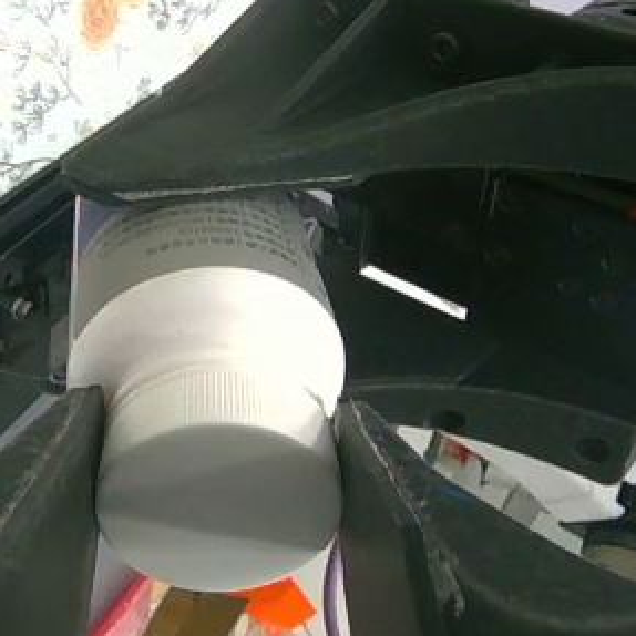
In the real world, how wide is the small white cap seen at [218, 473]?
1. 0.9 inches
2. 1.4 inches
2
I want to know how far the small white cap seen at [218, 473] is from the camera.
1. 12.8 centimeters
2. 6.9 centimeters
1
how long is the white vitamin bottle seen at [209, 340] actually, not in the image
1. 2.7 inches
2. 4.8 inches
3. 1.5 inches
1
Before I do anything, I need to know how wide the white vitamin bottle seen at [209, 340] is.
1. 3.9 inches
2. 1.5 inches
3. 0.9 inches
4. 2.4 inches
2
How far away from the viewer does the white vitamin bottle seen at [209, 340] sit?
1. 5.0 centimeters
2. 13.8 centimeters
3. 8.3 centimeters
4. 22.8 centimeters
2
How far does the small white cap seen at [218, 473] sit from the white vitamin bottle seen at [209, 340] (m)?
0.022 meters
